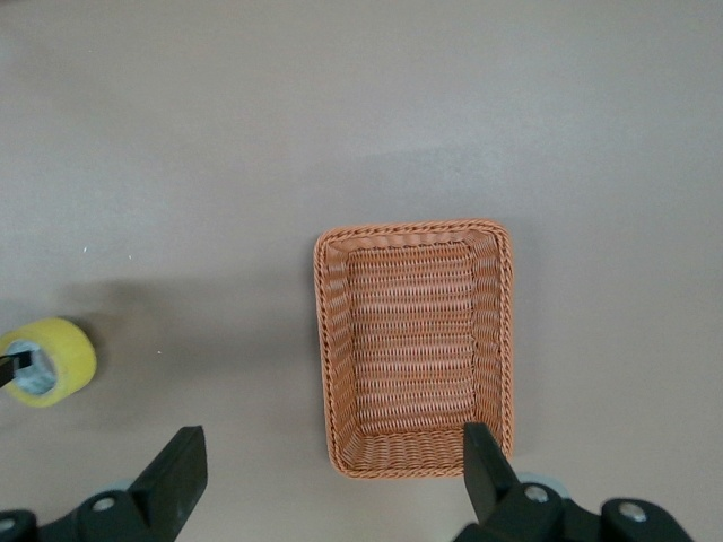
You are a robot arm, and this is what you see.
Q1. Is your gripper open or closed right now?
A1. Open.

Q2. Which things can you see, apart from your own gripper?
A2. A wicker basket, a roll of yellow tape, and a black piece at the left edge.

Q3. Compute the depth of the spot at pixel x=564, y=226 in camera coordinates. Answer in cm.
A3. It's roughly 58.4 centimeters from the lens.

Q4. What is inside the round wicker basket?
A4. The basket is rectangular, and it's empty.

Q5. Estimate how far from the lens the basket seen at x=414, y=225 is. Answer in cm.
A5. It's roughly 55.9 centimeters from the lens.

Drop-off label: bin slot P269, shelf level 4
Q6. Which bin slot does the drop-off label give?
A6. P269

